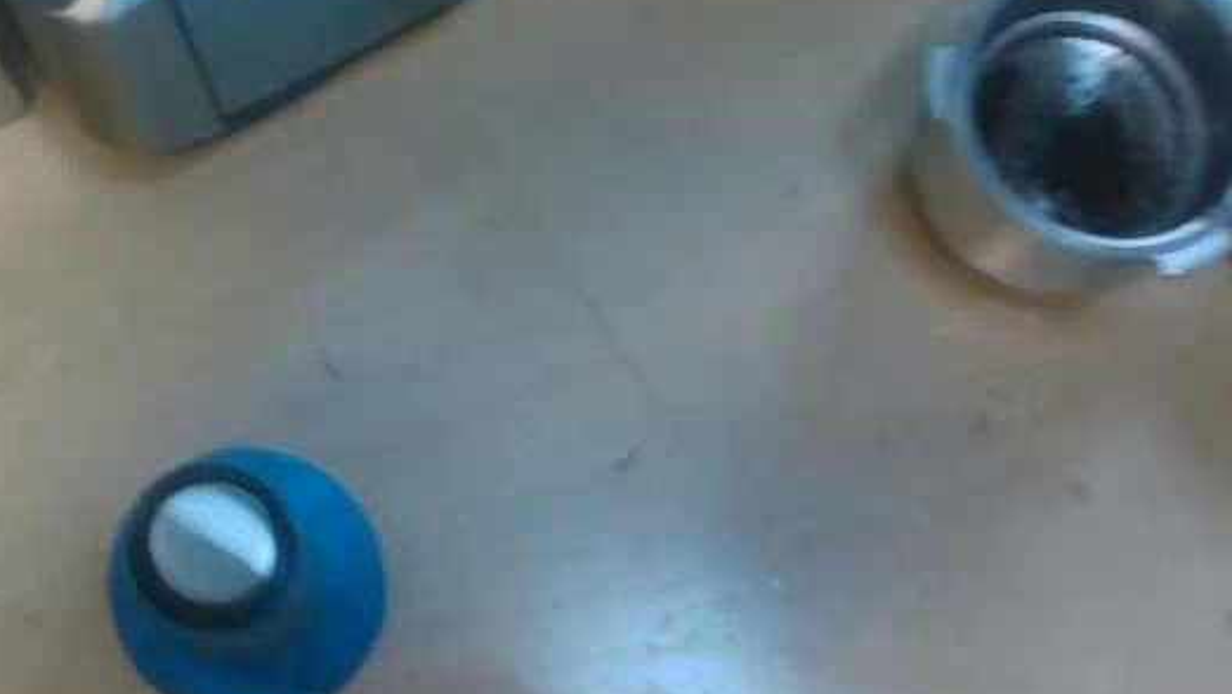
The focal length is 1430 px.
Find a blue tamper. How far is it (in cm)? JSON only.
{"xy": [248, 588], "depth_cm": 20.5}
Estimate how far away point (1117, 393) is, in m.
0.299
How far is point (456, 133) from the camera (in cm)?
29.2
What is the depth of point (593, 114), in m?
0.296
